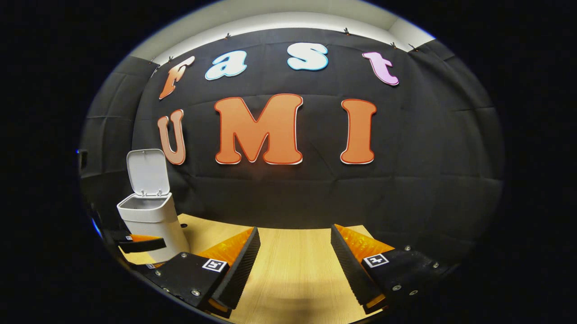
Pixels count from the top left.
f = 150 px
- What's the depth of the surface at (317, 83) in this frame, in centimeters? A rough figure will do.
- Approx. 46 centimeters
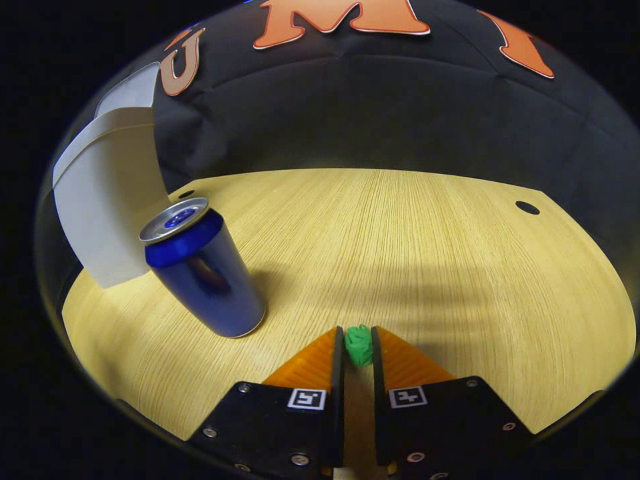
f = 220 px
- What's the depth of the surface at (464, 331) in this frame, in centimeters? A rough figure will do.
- Approx. 12 centimeters
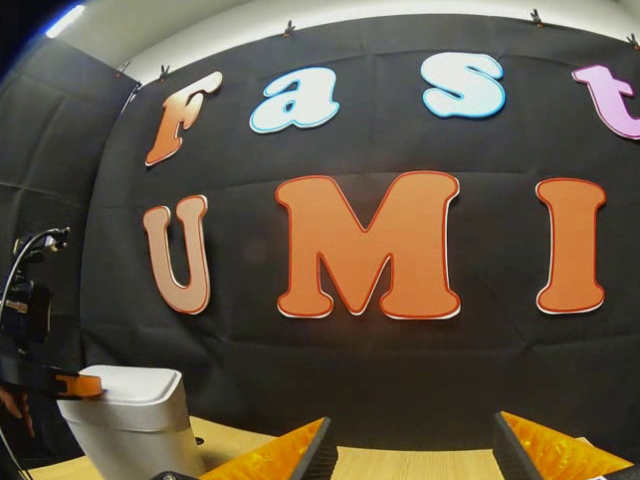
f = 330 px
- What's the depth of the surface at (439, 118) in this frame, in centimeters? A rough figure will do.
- Approx. 56 centimeters
